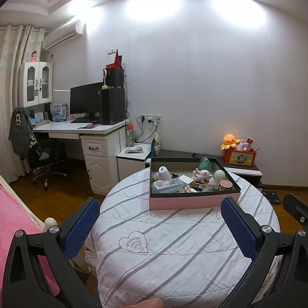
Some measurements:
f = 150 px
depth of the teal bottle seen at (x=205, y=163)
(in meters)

Close to 0.553 meters.

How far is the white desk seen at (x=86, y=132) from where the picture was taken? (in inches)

The white desk seen at (x=86, y=132) sits about 48.7 inches away.

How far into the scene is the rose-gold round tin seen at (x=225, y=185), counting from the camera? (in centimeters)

I'd say 41.1 centimeters.

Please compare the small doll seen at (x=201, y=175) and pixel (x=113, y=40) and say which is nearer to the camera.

Should be the small doll seen at (x=201, y=175).

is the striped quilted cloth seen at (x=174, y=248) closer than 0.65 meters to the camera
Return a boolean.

true

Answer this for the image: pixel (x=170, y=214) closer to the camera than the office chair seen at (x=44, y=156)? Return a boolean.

true

